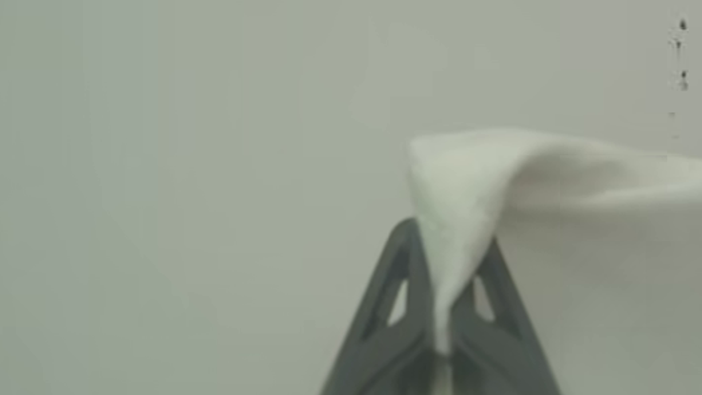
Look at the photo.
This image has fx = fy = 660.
Camera distance of the point at (164,35)?
A: 0.428 m
B: 0.118 m
C: 0.225 m
D: 0.062 m
Answer:
A
Tell me the distance from the camera to the point at (196,162).
A: 0.442 m
B: 0.888 m
C: 0.220 m
Answer:
A
Say the depth of the point at (271,24).
A: 0.432 m
B: 0.198 m
Answer:
A
What distance is the point at (118,122) from the camera at?
A: 0.435 m
B: 0.095 m
C: 0.203 m
D: 0.930 m
Answer:
A
How much is the distance from the point at (118,122) to the point at (196,162)?
A: 0.024 m
B: 0.051 m
C: 0.011 m
D: 0.005 m
Answer:
B
Work out how far the point at (271,24) is from the point at (164,35).
A: 0.031 m
B: 0.064 m
Answer:
B
